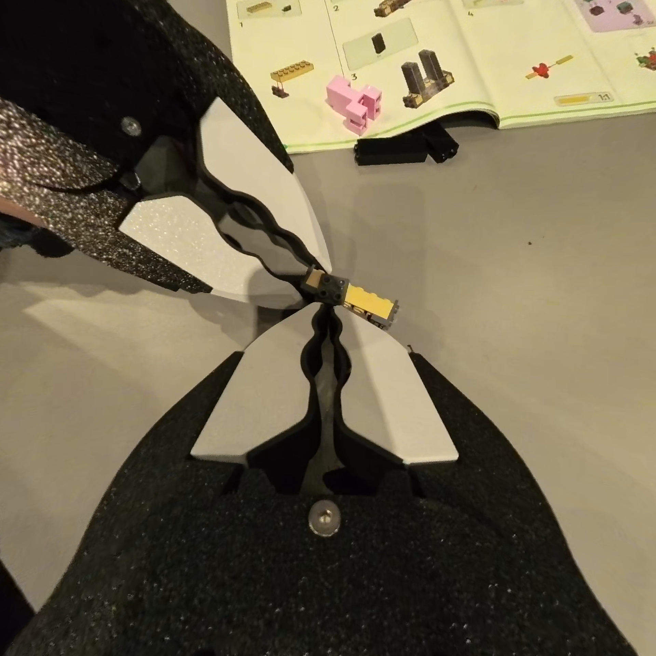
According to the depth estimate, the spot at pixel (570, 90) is 21.5 cm from the camera.
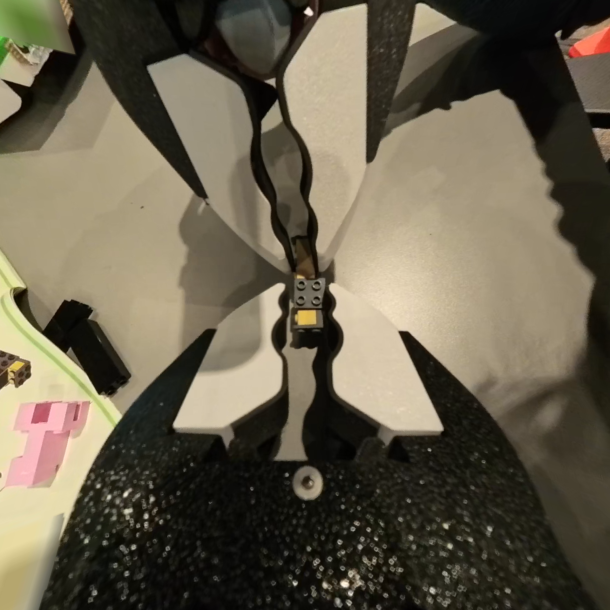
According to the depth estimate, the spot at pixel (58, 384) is 15.0 cm from the camera.
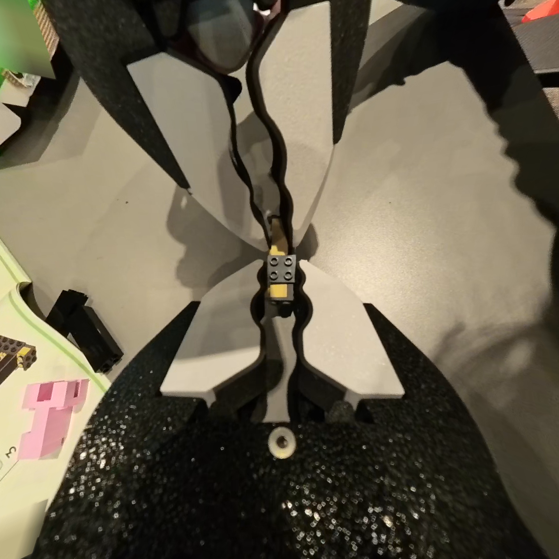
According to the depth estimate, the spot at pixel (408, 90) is 18.8 cm from the camera.
